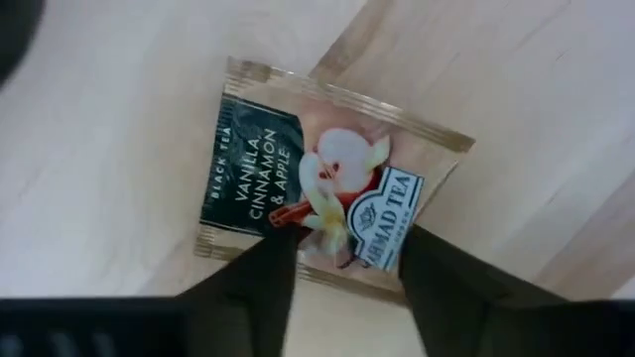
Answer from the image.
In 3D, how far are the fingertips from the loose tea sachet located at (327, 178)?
1.4 in.
